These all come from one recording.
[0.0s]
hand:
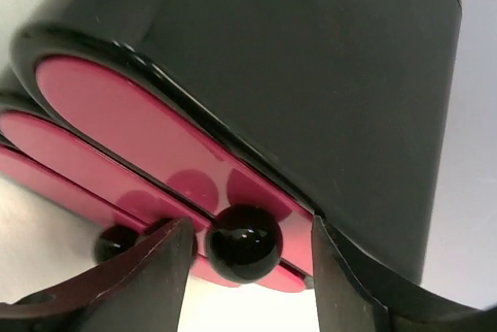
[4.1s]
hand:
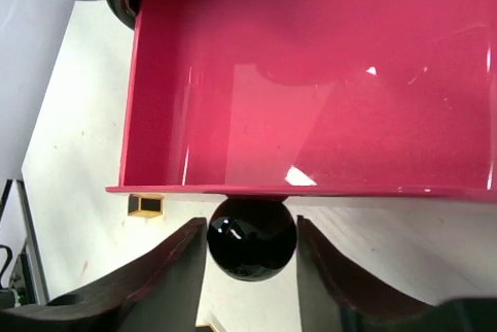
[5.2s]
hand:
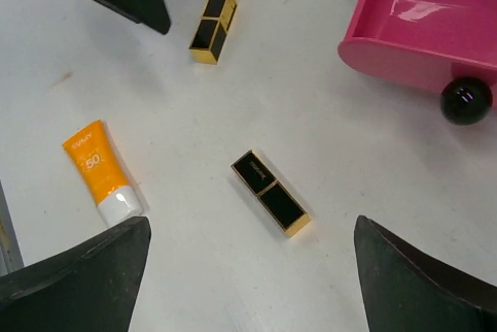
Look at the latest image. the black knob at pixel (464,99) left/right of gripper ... right
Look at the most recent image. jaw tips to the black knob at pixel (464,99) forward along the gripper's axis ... 11.3 cm
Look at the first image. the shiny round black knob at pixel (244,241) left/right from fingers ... 0.2 cm to the left
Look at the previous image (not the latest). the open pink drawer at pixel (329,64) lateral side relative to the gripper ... right
